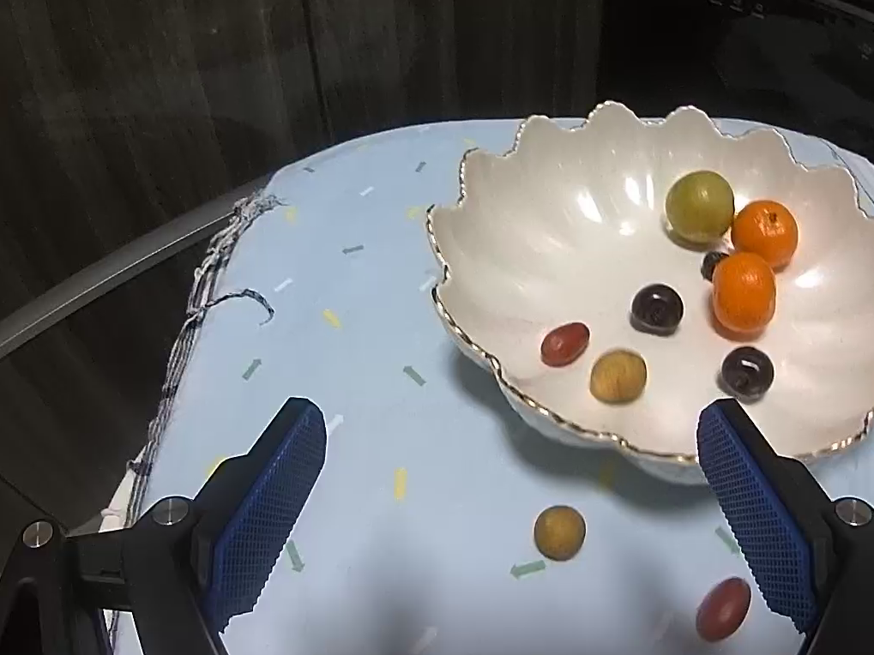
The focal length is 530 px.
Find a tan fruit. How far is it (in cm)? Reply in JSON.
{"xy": [618, 375], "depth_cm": 24.5}
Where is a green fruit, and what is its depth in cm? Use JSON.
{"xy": [700, 204], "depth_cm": 32.3}
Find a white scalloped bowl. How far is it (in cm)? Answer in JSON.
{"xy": [569, 228], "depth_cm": 35.4}
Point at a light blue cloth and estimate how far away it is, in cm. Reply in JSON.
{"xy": [364, 331], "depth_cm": 29.9}
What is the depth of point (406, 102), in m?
0.600
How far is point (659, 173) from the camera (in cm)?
37.1
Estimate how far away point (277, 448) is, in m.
0.085
